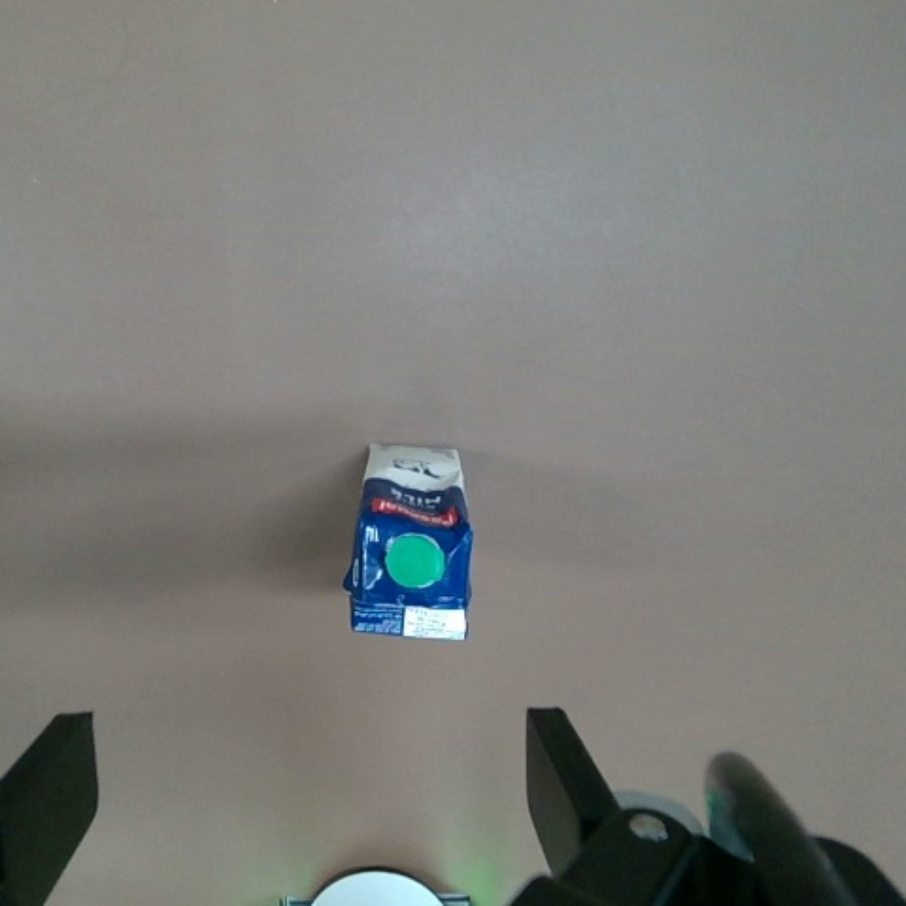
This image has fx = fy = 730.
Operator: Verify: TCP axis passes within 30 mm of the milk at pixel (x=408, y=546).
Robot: no
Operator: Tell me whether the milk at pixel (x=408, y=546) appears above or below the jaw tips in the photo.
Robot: above
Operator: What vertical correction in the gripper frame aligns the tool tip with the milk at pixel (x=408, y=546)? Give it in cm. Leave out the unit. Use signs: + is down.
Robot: 2.5
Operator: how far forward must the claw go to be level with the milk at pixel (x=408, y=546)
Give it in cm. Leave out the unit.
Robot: 26.7
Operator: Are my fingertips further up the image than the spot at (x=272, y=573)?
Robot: no
